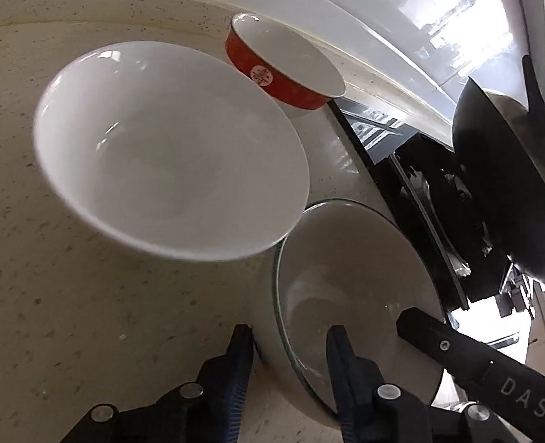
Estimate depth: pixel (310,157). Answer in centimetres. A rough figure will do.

~26 centimetres

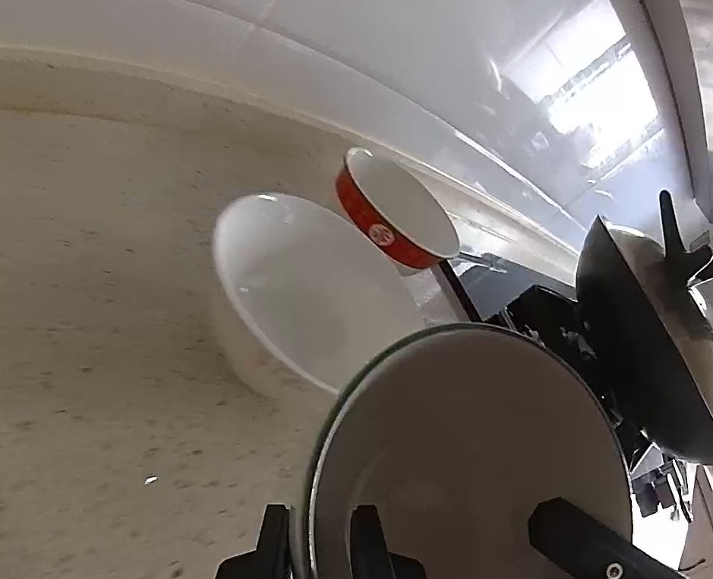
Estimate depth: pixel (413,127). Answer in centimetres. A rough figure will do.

~45 centimetres

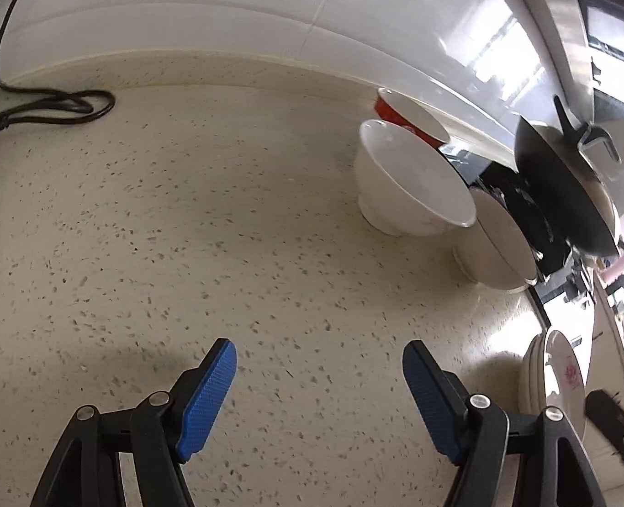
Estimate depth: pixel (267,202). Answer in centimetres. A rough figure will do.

~21 centimetres

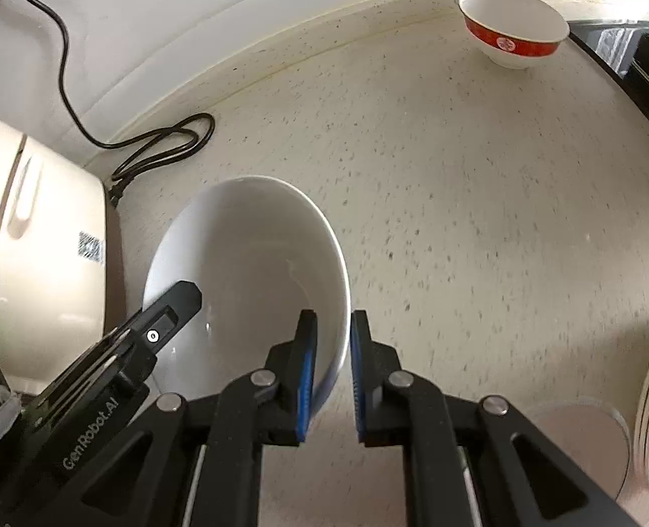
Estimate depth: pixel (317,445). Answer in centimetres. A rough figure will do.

~19 centimetres

